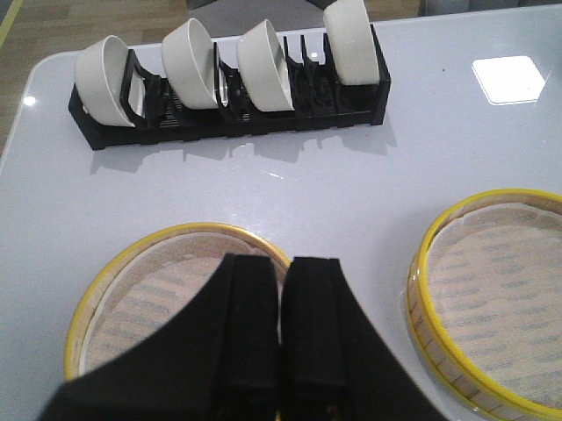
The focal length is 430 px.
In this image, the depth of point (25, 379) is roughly forty-three centimetres.
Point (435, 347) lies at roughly thirty-eight centimetres from the camera.
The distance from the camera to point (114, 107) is fifty-four centimetres.
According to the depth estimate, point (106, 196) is fifty-five centimetres from the camera.
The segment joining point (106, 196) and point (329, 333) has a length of fifty-two centimetres.
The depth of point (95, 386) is six centimetres.
